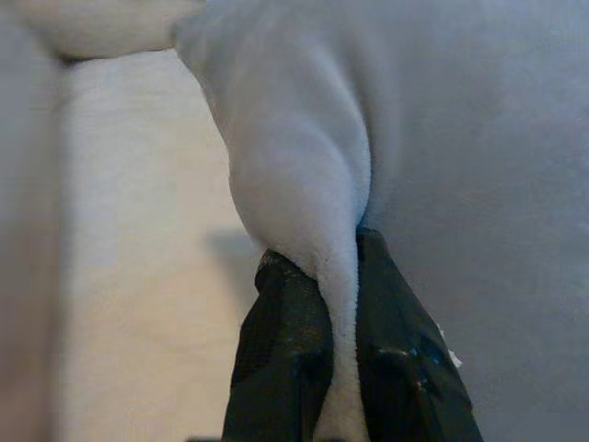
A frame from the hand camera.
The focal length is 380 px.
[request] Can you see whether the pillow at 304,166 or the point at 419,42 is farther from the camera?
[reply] the point at 419,42
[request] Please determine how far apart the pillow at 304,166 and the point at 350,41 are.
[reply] 47 mm
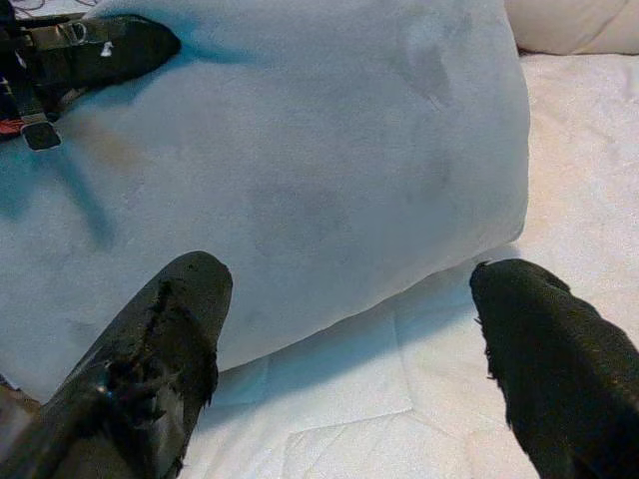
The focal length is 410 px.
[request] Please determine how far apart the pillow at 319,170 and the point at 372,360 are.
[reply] 155 mm
